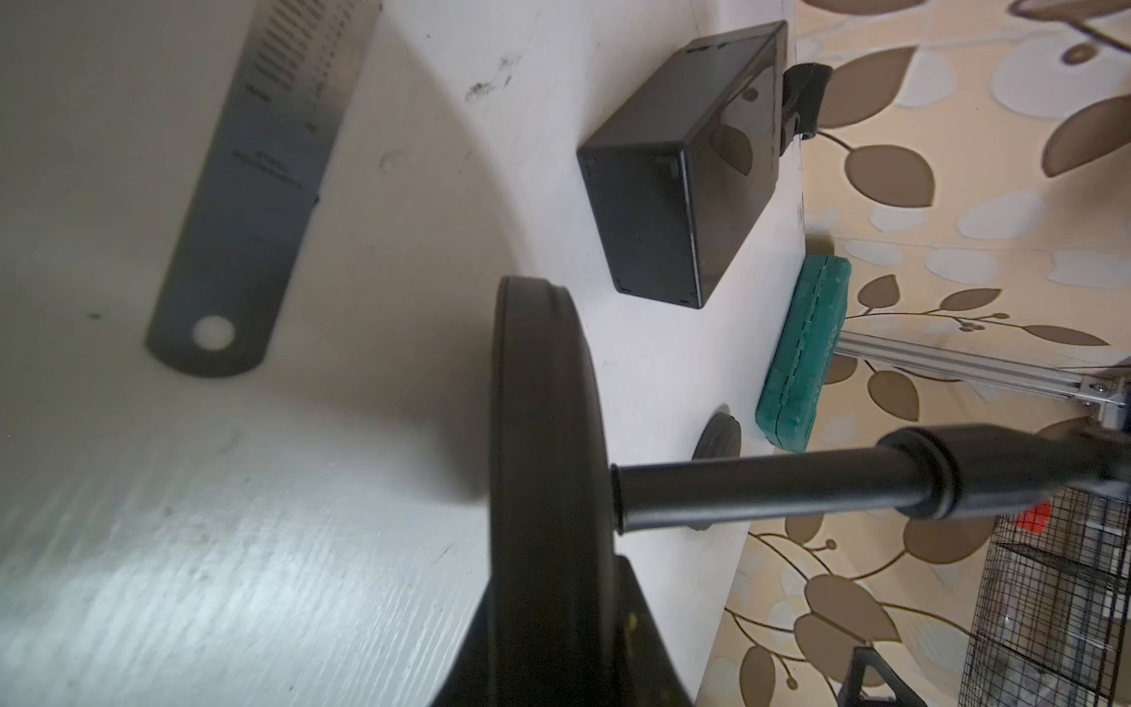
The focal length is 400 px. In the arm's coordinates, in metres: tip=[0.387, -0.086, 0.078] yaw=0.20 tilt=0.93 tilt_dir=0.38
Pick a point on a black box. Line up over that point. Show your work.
Black box: at (680, 177)
Spot straight below the gripper: (415, 479)
Offset right in the image ≈ 0.082 m
Offset up in the image ≈ 0.089 m
Image right, in the arm's axes = (cos(yaw), sin(yaw)) = (cos(0.20), sin(0.20)) = (0.980, 0.199)
Image up, in the arm's axes = (-sin(yaw), cos(yaw)) = (-0.199, 0.980)
Move = offset right × image right + offset up × image up = 0.082 × (0.980, 0.199) + 0.089 × (-0.199, 0.980) = (0.063, 0.104) m
Goal = tip + move = (0.387, -0.086) + (0.063, 0.104) = (0.450, 0.018) m
Length of the move = √(0.063² + 0.104²) = 0.122 m
Lined up before the move (within 0.02 m)? 0.122 ≥ 0.02, so no
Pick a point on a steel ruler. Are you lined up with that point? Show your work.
Steel ruler: at (244, 202)
Spot straight below the gripper: (415, 479)
Offset right in the image ≈ -0.030 m
Offset up in the image ≈ 0.080 m
Image right, in the arm's axes = (cos(yaw), sin(yaw)) = (cos(0.20), sin(0.20)) = (0.980, 0.199)
Image up, in the arm's axes = (-sin(yaw), cos(yaw)) = (-0.199, 0.980)
Move = offset right × image right + offset up × image up = -0.030 × (0.980, 0.199) + 0.080 × (-0.199, 0.980) = (-0.045, 0.072) m
Goal = tip + move = (0.387, -0.086) + (-0.045, 0.072) = (0.342, -0.014) m
Length of the move = √((-0.045)² + 0.072²) = 0.085 m
Lined up (within 0.02 m)? 0.085 ≥ 0.02, so no
